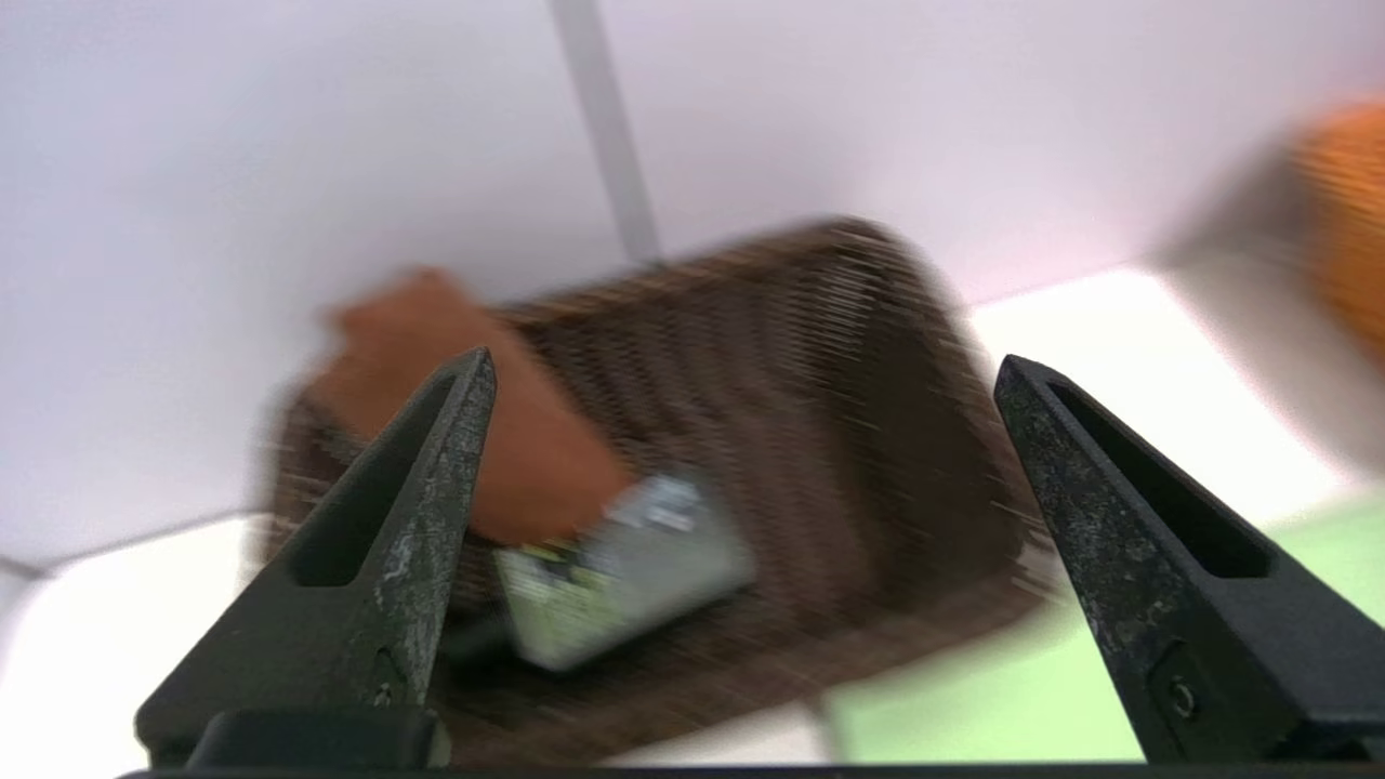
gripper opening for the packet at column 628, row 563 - 0.052m.
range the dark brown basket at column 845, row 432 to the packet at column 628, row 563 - 0.133m.
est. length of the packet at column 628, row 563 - 0.109m.
